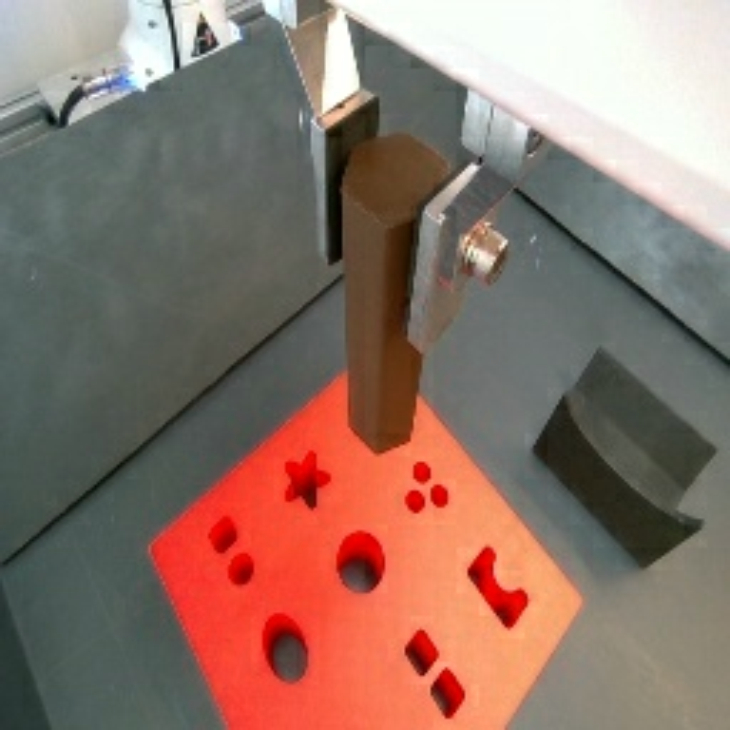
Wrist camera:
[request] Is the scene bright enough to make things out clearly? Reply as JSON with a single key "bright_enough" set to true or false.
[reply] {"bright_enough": true}
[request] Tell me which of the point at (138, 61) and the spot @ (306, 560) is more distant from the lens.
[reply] the point at (138, 61)
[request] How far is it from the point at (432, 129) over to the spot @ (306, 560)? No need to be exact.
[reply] 43cm
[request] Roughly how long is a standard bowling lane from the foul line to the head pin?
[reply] A standard bowling lane is about 60 feet, or roughly 18 metres, from the foul line to the head pin.
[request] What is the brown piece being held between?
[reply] Two metal gripper fingers
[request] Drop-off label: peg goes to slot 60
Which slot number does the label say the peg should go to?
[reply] The label says the peg should go to slot 60.
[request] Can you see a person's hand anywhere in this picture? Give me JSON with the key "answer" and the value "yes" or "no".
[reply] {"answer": "no"}
